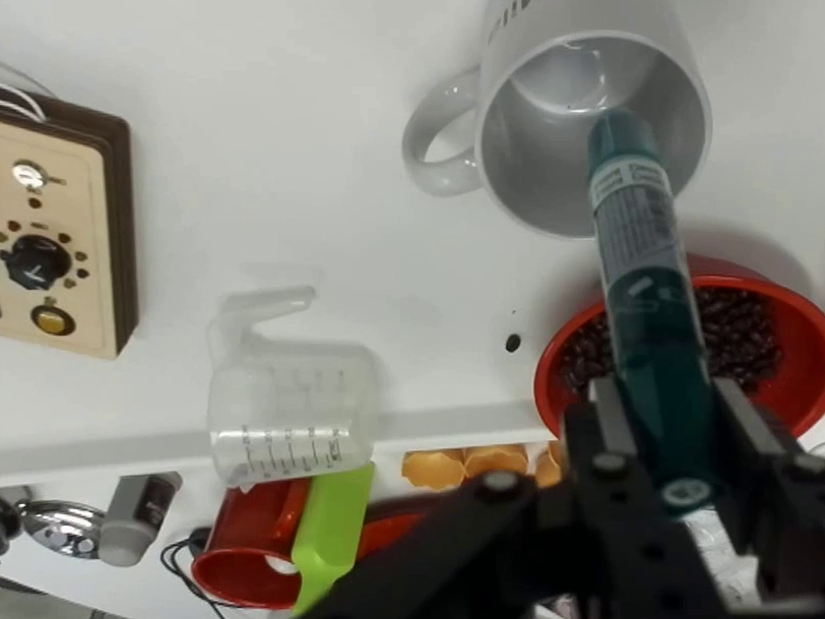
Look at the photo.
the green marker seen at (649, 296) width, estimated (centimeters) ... 2.0
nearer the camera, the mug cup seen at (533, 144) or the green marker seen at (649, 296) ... green marker
